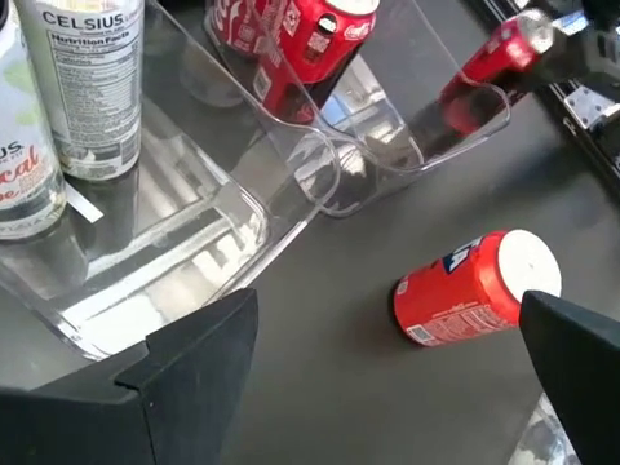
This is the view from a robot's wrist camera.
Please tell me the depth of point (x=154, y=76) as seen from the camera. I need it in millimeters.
It's about 351 mm away.
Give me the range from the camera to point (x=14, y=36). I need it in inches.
Around 6.2 in.
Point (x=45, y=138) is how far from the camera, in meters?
It's about 0.215 m away.
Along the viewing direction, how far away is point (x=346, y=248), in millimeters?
Looks like 360 mm.
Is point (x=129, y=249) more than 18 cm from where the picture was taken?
Yes.
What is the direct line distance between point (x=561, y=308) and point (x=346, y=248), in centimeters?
Straight line: 27.5 cm.
